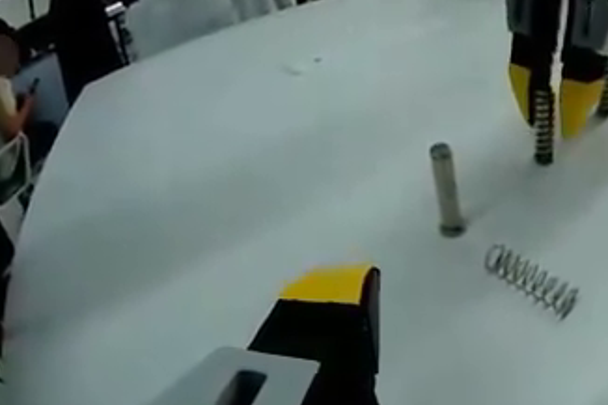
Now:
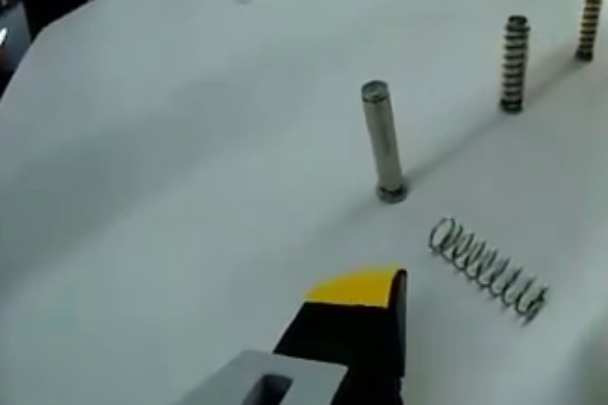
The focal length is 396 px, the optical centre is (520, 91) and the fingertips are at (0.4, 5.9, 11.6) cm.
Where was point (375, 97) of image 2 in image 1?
[441, 156]
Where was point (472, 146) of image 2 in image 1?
[517, 192]
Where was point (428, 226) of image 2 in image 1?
[483, 252]
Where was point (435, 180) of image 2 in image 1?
[488, 218]
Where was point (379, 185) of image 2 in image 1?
[441, 224]
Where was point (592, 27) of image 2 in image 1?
out of view
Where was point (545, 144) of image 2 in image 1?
[574, 187]
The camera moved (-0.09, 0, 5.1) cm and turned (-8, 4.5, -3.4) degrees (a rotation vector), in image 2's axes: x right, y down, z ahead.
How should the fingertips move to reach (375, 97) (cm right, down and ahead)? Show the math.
Match in image 1: (441, 156)
Lens distortion: too large to triangulate
Depth ~ 14.8 cm
Right of the camera ~ -5.7 cm
Down from the camera ~ 0.3 cm
From the fingertips = (right, down, depth) - fingertips = (-5.7, 0.3, 14.8) - (0.4, 5.9, 11.6) = (-6.1, -5.6, 3.2) cm
Between the fingers? no
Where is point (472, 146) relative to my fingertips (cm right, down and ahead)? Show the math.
Match in image 1: (517, 192)
Lens distortion: too large to triangulate
Depth ~ 21.4 cm
Right of the camera = (x - centre x) * depth / focal length = (472 - 520) * 21.4 / 396 = -2.6 cm
Down from the camera = (y - centre y) * depth / focal length = (146 - 91) * 21.4 / 396 = 3.0 cm
From the fingertips = (right, down, depth) - fingertips = (-2.6, 3.0, 21.4) - (0.4, 5.9, 11.6) = (-3.0, -2.9, 9.8) cm
Between the fingers? no
